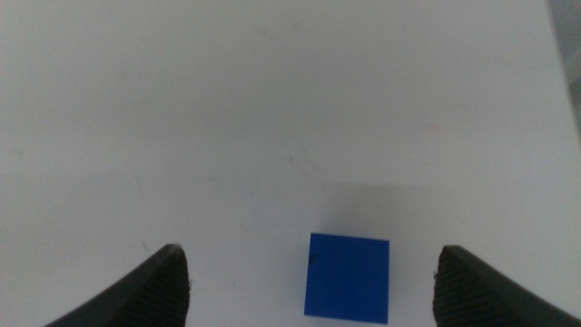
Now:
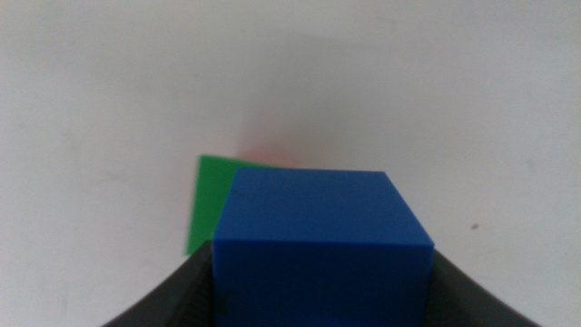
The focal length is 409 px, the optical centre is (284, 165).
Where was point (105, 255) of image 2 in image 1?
out of view
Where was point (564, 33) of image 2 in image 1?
[184, 121]
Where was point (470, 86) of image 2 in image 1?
[107, 179]
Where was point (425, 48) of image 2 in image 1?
[69, 156]
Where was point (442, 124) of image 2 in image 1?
[84, 215]
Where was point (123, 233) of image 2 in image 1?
out of view
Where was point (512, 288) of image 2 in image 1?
out of view
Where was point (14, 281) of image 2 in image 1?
out of view
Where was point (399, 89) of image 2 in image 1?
[47, 193]
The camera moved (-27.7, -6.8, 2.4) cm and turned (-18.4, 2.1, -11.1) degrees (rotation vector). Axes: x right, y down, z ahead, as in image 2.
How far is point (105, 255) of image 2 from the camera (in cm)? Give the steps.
Same point in image 1: out of view, so can't triangulate
Depth by eye ≈ 28.8 cm
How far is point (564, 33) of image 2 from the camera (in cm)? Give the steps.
Same point in image 1: (184, 121)
Lens distortion: small
Corrected for the turn = (184, 121) rotated by (18.4, -2.1, 11.1) degrees = (182, -45)
Shift in x = 182 - 564 = -382 px
Pixels from centre = 182 - 284 = -102 px
Depth = (focal length · move right - pixels from centre · move ahead) / shift = (409 · (-27.7) - (-102) · 2.4) / (-382) = (-11329.3 - (-244.8)) / (-382) = -11084.5 / (-382) = 29.0 cm
